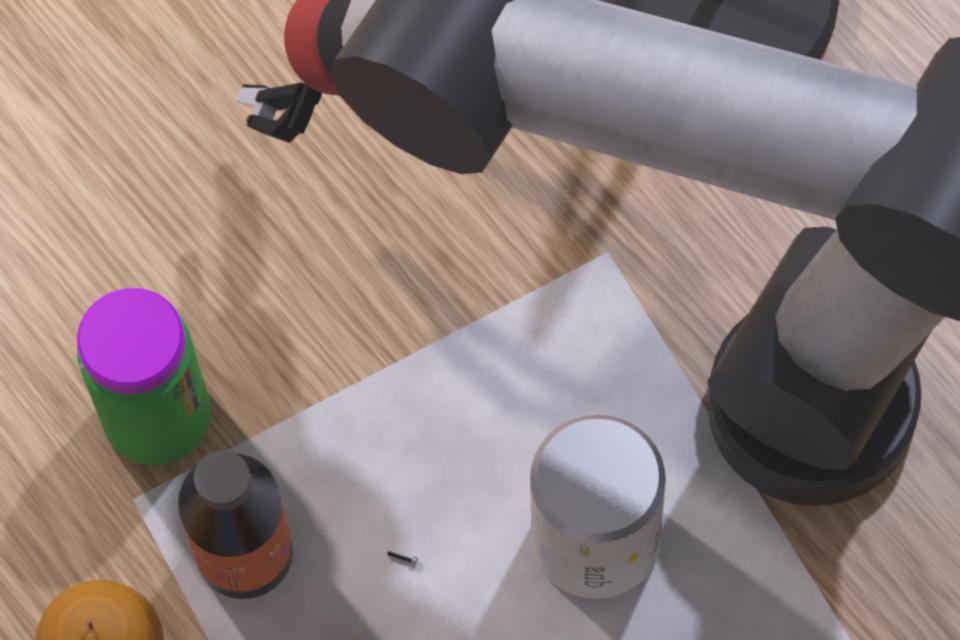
Input: Could you tell me whether the jar would fit into a gap 0.03m wide? Yes or no?
Output: no
Input: Could you tell me whether the can would fit into a gap 0.04m wide? Yes or no?
Output: no
